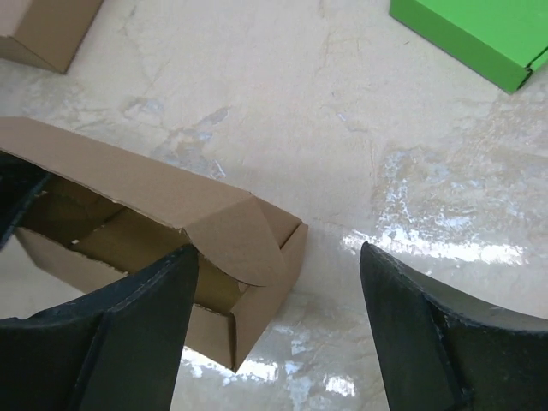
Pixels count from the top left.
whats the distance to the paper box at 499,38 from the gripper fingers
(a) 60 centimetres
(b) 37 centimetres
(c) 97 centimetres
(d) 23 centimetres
(d)
